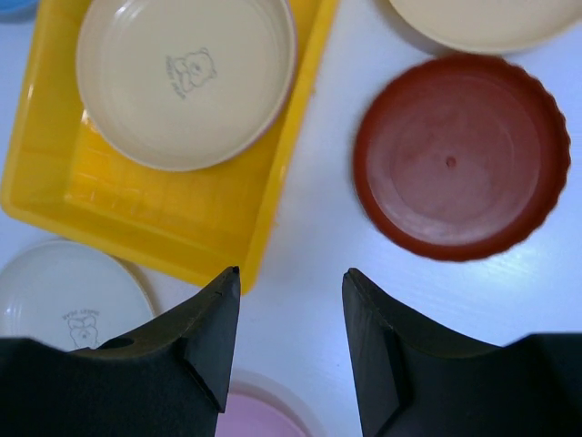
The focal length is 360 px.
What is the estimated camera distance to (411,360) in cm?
6.3

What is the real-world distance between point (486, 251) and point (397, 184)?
9.4 cm

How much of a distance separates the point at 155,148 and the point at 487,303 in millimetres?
329

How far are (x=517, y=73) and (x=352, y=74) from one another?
5.33 inches

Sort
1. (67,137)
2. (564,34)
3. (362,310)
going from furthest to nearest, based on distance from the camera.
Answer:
(67,137) → (564,34) → (362,310)

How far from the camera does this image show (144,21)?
331 mm

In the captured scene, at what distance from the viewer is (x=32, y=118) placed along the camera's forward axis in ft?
1.034

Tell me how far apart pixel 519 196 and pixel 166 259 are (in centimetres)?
30.9

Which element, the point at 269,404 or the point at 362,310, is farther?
the point at 269,404

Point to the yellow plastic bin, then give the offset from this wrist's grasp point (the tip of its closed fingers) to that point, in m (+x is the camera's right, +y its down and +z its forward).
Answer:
(284, 164), offset (-0.008, -0.067, 0.132)

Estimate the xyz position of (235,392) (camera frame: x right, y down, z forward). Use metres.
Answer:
(-0.062, 0.168, 0.353)

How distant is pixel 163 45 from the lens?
33.3cm

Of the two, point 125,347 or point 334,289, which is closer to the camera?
point 125,347

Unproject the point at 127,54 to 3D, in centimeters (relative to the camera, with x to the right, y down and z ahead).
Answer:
(-16.0, -15.9, 33.3)

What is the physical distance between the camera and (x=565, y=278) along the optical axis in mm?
305

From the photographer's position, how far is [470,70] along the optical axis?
0.992 ft

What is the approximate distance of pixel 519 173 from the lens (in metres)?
0.304

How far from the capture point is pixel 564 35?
0.293 m

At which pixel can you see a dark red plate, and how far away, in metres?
(459, 155), 0.311 metres
